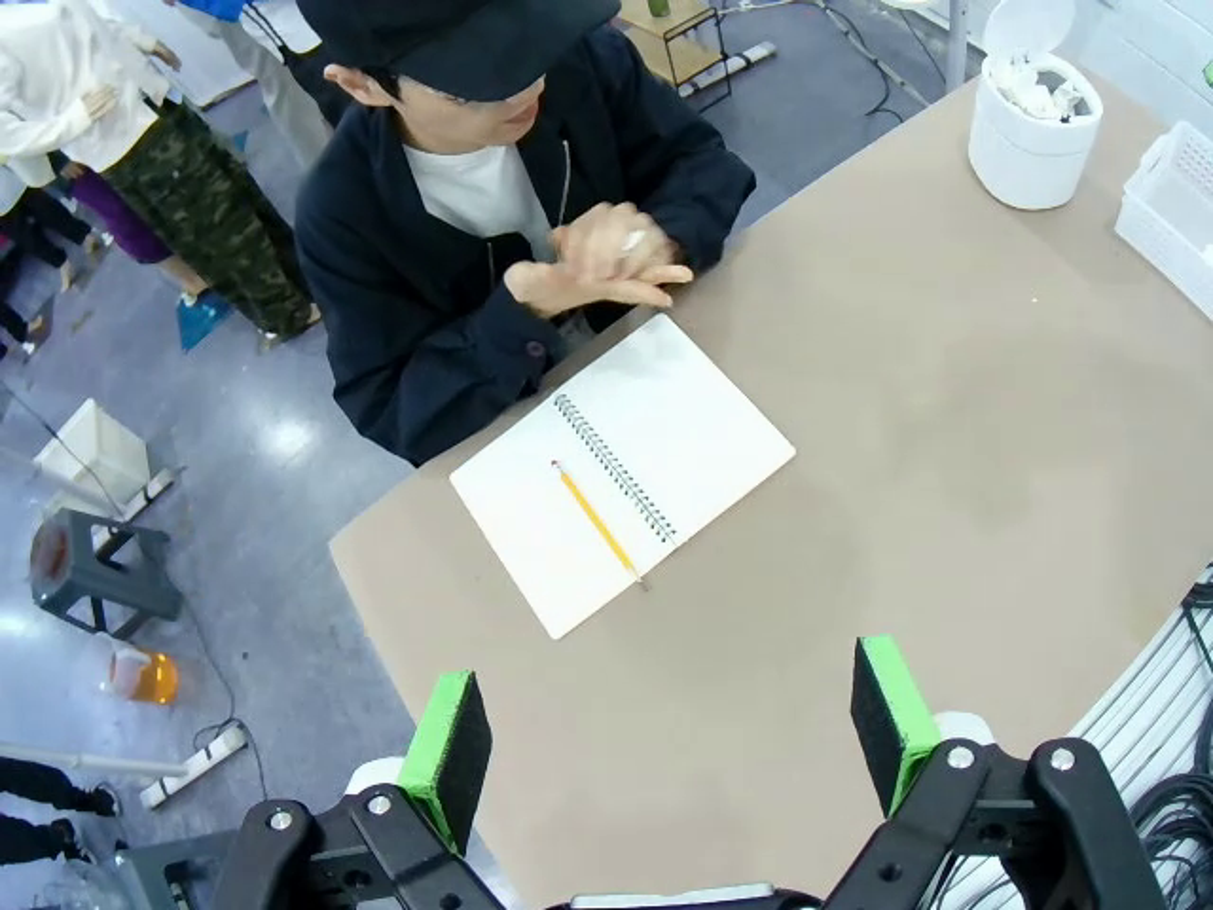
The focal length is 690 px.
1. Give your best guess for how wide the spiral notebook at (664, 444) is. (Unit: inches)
11.0 in.
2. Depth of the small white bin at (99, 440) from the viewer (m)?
1.827 m.
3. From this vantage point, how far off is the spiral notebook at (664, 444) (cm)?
64.9 cm.
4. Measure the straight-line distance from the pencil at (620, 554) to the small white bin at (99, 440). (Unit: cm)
207.2 cm.
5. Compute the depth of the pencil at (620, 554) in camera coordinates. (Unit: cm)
62.1 cm.
